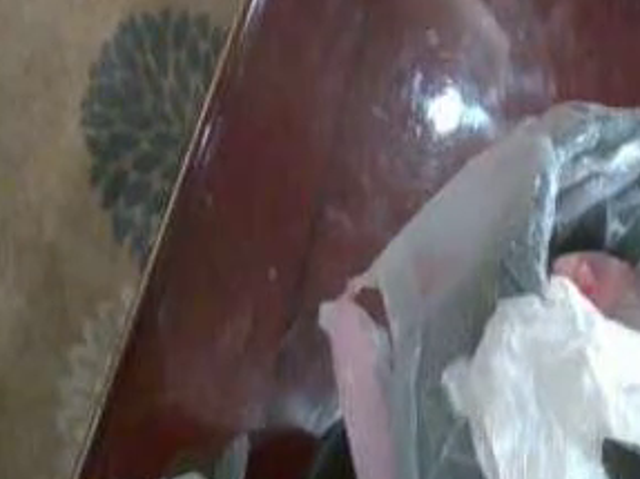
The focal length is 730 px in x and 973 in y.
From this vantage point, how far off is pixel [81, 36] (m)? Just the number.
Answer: 1.118
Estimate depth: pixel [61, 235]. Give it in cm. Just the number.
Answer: 103.4
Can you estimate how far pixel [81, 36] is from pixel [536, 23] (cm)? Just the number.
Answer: 67.0
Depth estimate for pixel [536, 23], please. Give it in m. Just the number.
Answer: 0.919
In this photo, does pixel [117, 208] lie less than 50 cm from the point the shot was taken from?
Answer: nope
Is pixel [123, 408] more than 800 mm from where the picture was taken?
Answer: nope
